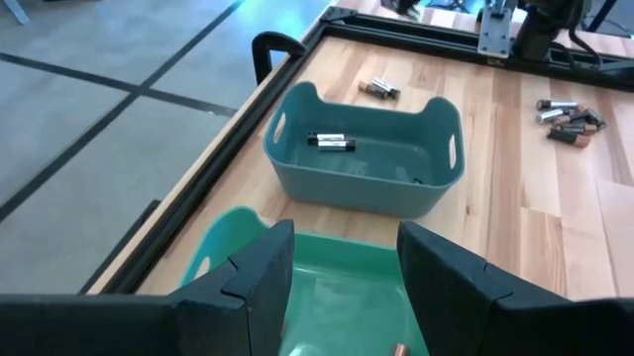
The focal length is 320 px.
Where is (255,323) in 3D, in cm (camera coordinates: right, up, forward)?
(-1.3, -2.8, 6.3)

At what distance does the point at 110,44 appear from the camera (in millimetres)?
2280

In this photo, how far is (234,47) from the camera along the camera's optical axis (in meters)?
2.226

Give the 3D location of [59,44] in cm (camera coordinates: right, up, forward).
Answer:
(-188.6, 99.7, 230.2)

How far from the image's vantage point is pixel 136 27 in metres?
2.442

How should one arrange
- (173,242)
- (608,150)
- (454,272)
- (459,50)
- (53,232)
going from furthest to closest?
(53,232) > (459,50) > (608,150) > (173,242) > (454,272)

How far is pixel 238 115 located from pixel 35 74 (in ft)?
7.965

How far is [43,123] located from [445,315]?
2342 mm

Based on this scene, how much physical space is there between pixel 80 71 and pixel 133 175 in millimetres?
1122

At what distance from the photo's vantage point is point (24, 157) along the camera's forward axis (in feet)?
5.271

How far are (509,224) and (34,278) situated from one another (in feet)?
5.242

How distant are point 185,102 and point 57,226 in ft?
2.918

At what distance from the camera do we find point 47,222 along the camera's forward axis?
1.371 metres

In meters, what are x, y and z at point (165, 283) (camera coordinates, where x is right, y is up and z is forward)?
(-0.157, -0.104, 0.324)

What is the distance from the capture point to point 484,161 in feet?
1.385

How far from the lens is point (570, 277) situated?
1.062ft

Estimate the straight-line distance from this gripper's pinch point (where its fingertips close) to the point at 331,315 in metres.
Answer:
0.221

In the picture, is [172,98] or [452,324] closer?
[452,324]

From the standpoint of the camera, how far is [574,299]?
0.310 meters

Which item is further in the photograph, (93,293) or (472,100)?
(472,100)

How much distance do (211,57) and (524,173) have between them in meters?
2.162

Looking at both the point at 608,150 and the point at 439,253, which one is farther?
the point at 608,150

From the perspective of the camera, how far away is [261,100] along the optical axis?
0.485 meters

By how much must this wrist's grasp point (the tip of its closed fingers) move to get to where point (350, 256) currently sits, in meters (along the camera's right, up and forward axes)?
(0.019, -0.054, 0.201)

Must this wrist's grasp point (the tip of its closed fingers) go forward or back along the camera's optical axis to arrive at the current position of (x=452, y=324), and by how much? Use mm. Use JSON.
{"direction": "back", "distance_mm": 38}

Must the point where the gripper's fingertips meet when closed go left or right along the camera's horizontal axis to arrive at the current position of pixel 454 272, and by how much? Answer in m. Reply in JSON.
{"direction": "right", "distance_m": 0.019}

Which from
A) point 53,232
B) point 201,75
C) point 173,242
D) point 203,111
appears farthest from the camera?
point 201,75
